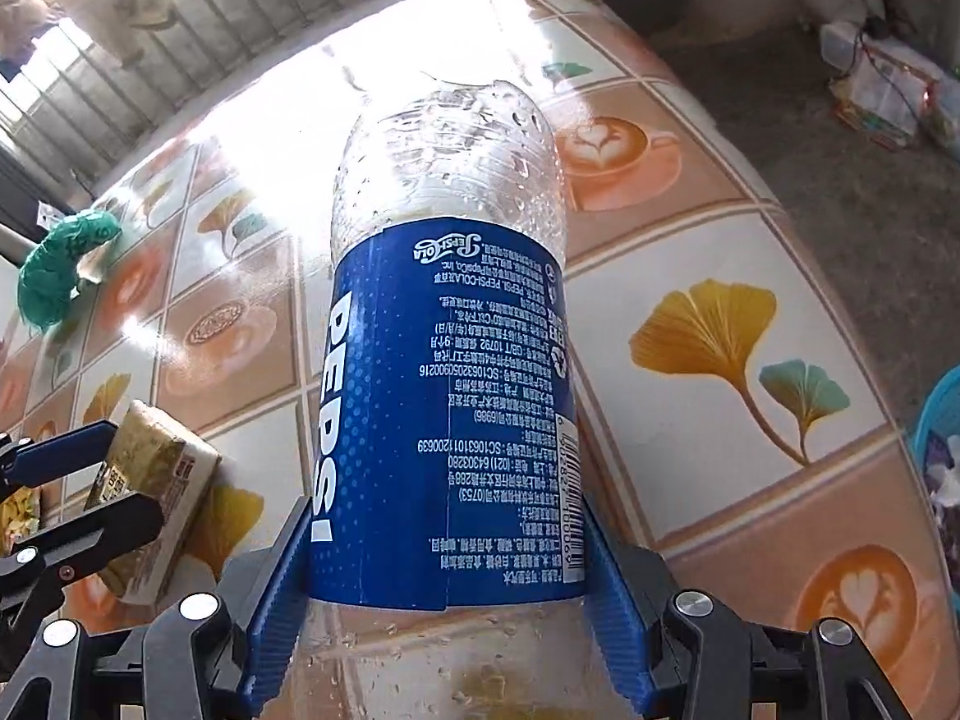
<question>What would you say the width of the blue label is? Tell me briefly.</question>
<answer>The blue label is approximately 5.1 cm in width.</answer>
